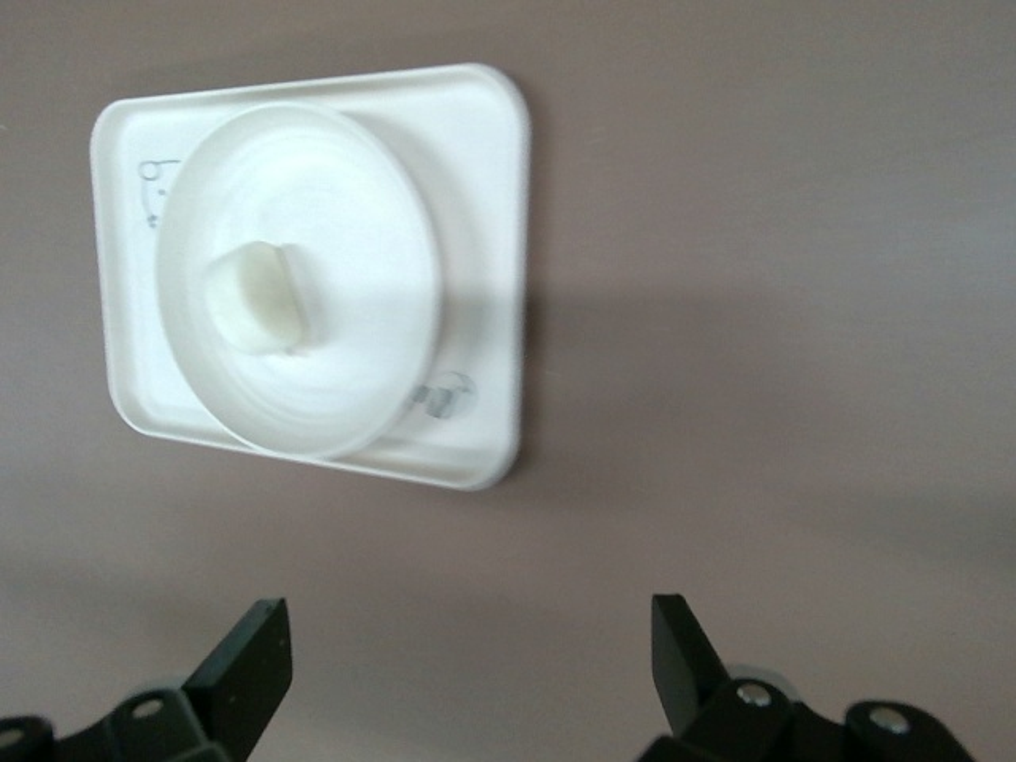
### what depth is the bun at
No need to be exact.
about 34 cm

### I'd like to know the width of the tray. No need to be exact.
about 22 cm

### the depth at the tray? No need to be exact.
about 32 cm

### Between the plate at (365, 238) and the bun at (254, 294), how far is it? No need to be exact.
about 7 cm

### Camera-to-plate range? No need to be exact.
about 35 cm

